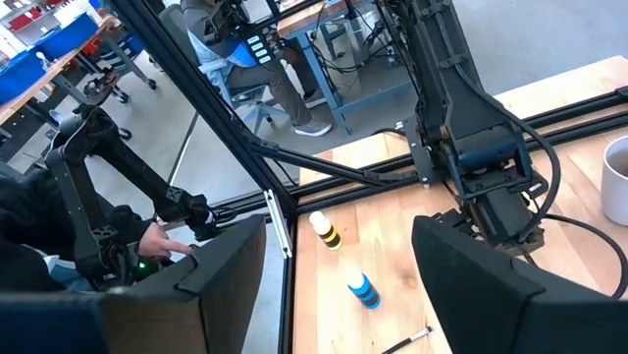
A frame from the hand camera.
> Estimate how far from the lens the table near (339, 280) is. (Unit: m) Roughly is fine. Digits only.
0.61
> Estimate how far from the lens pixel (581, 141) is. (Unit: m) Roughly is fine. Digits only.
0.58
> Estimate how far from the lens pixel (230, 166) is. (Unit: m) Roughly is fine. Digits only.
2.56
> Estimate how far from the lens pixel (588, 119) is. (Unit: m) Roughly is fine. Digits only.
0.60
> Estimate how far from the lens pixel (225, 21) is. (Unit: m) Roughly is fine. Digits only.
1.67
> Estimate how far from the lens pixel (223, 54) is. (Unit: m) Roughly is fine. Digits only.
1.79
